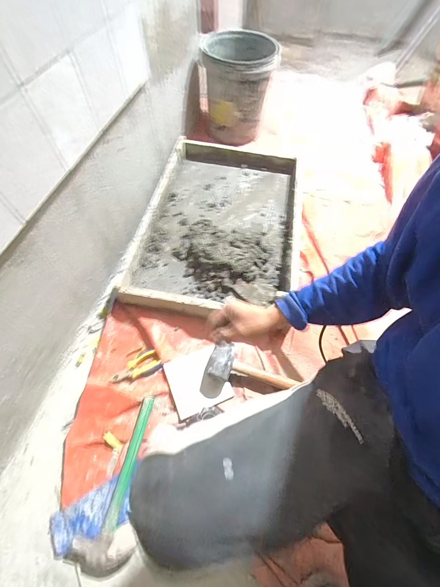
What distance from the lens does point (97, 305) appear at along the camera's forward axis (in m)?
0.806

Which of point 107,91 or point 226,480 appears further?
point 107,91

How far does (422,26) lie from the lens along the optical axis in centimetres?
127.2

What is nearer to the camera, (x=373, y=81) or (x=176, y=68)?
(x=176, y=68)

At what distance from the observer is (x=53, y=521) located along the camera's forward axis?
1.836 ft

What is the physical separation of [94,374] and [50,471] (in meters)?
0.228

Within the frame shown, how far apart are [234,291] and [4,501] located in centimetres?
74.2

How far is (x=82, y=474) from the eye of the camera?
1.970 feet

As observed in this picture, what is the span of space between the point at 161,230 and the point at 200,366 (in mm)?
505

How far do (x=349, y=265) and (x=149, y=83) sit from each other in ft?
2.770

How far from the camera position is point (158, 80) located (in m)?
0.869

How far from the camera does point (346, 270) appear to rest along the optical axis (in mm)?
396

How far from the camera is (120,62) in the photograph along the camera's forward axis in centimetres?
65.0

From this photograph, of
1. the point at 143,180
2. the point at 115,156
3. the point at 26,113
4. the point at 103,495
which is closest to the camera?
the point at 26,113

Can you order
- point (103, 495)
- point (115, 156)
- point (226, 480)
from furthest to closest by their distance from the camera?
point (115, 156), point (103, 495), point (226, 480)

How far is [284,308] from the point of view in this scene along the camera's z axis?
43.5 centimetres

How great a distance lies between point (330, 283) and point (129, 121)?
73.4 cm

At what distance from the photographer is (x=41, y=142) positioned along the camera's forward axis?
46.7cm

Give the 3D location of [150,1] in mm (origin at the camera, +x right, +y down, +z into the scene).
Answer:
(-194, -814, 718)

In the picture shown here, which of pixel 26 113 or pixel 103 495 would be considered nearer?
pixel 26 113

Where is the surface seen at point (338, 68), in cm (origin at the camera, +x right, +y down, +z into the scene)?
(77.7, -147.8, 169.0)

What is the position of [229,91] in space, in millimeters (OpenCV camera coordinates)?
(38, -814, 1037)

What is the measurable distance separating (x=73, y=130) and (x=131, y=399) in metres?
0.631
